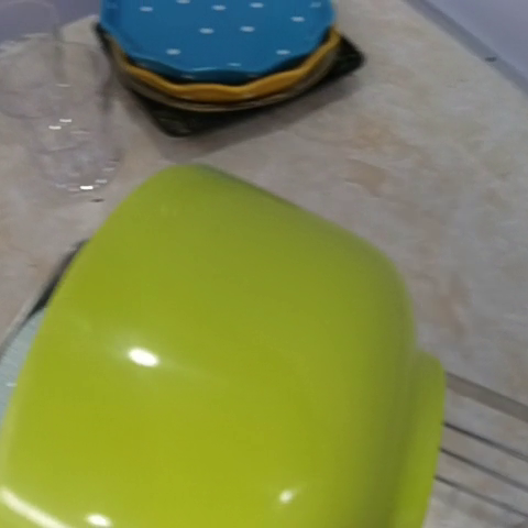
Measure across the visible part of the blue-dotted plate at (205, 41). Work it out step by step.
Actual size ≈ 15.9 cm
Opposite edges: (118, 41), (320, 41)
Size in the image = 320 - 118 = 202 px
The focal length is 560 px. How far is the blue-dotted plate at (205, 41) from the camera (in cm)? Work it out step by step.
Distance = focal length × actual size / size in the image = 560 × 15.9 / 202 = 44.1 cm
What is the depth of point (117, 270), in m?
0.075
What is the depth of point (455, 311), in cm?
35.3
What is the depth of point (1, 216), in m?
0.432
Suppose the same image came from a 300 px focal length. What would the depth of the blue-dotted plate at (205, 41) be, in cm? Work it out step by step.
Distance = focal length × actual size / size in the image = 300 × 15.9 / 202 = 23.6 cm
